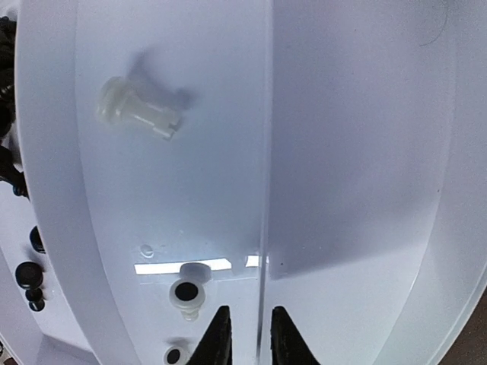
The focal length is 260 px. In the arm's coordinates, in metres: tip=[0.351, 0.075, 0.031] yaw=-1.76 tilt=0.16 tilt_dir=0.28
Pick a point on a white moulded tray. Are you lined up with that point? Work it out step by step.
White moulded tray: pixel (323, 160)
Spot straight below the gripper: (254, 290)
Offset right in the picture ≈ 0.026 m
Offset up in the picture ≈ 0.060 m
Picture right, in the arm's axes = (cos(yaw), sin(yaw)) = (cos(-1.76), sin(-1.76)) = (-0.188, -0.982)
Picture up, in the arm's axes = (-sin(yaw), cos(yaw)) = (0.982, -0.188)
Move = offset right · picture right + offset up · picture up = 0.026 · (-0.188, -0.982) + 0.060 · (0.982, -0.188) = (0.054, -0.037) m
Goal = tip + move = (0.351, 0.075) + (0.054, -0.037) = (0.405, 0.038) m
Distance to move = √(0.054² + (-0.037)²) = 0.065 m
Lined up (within 0.02 m)? 0.065 ≥ 0.02, so no
